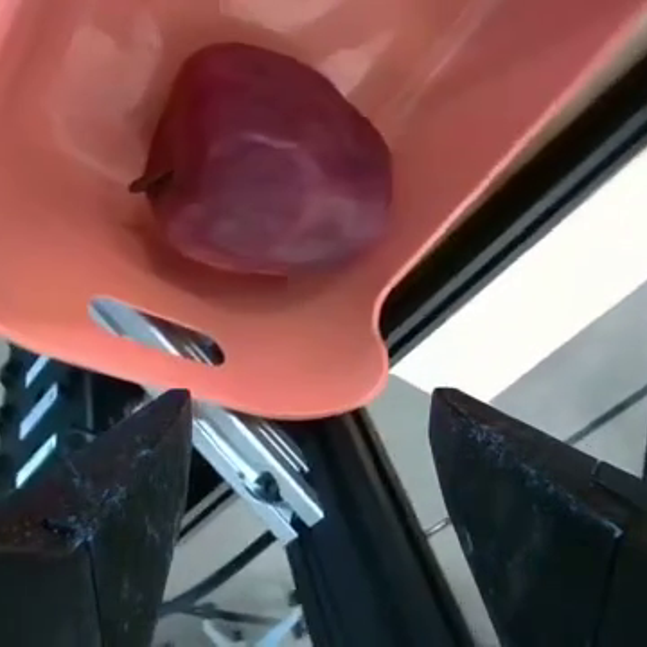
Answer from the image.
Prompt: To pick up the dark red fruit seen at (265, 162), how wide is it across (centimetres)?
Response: 7.7 centimetres

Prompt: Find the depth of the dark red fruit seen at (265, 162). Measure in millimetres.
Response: 161 millimetres

